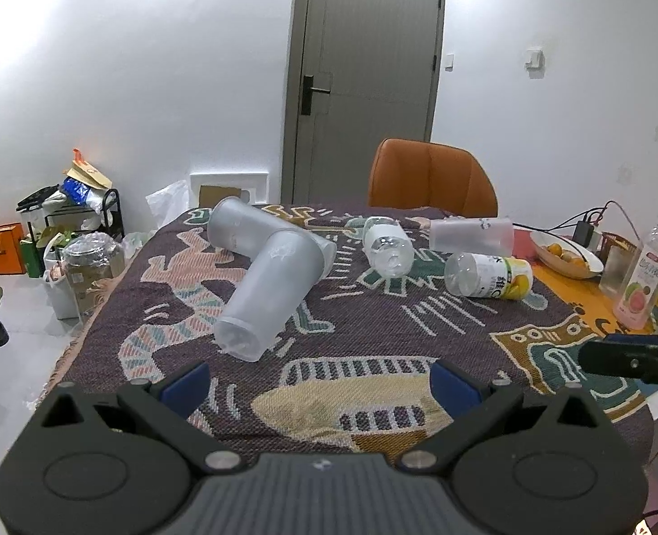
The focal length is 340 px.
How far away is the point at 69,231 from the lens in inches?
57.92

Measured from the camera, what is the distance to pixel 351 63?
5.173 ft

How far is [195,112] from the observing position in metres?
1.551

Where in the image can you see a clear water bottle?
(388,247)

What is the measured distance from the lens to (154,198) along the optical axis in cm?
153.4

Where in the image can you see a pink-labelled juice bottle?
[644, 279]

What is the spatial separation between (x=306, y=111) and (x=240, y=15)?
67.1 centimetres

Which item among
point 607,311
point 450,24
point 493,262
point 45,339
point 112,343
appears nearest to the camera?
point 112,343

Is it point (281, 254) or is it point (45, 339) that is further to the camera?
point (45, 339)

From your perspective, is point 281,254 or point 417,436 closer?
point 417,436

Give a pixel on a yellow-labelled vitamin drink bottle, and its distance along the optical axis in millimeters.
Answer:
[489, 276], 408 millimeters

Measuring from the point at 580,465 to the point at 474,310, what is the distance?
0.397m

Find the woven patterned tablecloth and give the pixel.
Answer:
[370,337]

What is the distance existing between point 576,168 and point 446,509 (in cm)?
120.8

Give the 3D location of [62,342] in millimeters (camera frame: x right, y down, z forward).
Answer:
(-1231, 330, 1153)

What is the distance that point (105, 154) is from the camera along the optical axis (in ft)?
4.992

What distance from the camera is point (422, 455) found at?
6.0cm

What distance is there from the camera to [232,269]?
443 millimetres

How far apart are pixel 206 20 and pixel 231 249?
161.2 cm

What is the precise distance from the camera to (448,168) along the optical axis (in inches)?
39.66

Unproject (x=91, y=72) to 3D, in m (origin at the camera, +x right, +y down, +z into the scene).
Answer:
(-1.307, -1.115, 1.274)

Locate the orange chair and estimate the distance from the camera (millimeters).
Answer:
(433,175), 1014 millimeters
